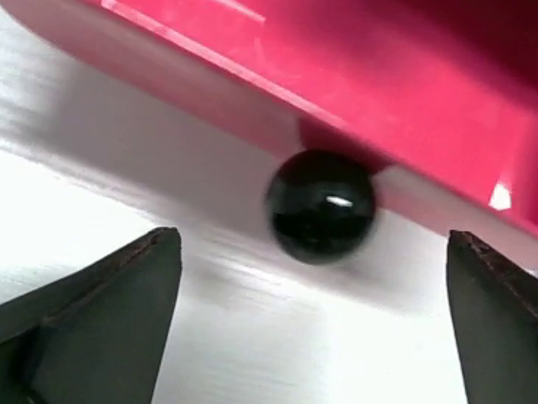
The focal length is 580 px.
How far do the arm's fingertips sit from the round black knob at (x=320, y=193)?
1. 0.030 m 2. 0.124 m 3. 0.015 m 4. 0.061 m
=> 3. 0.015 m
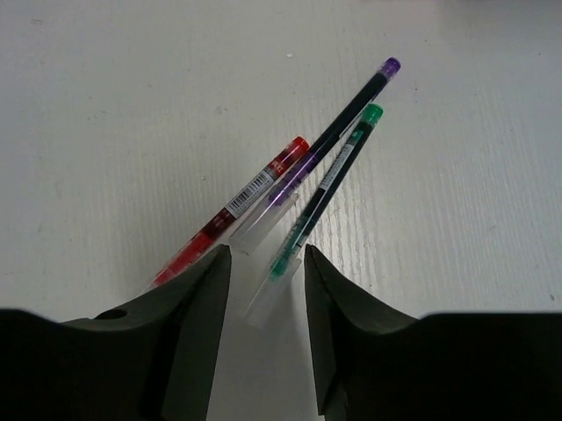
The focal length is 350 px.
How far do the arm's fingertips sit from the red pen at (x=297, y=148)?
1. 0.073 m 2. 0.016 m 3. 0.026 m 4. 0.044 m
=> 1. 0.073 m
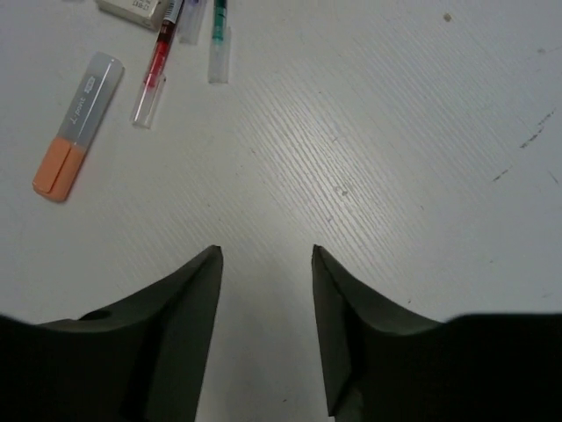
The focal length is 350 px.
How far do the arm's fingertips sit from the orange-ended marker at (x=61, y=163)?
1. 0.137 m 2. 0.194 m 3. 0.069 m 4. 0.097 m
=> 2. 0.194 m
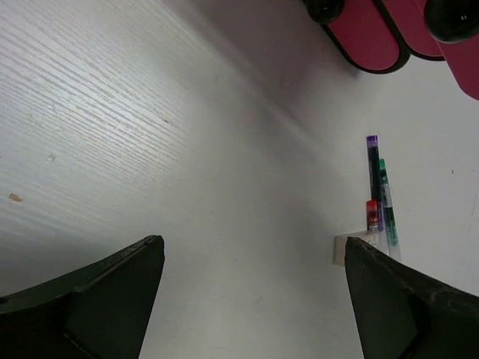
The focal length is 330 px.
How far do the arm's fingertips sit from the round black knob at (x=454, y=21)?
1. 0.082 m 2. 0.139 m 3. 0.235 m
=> 2. 0.139 m
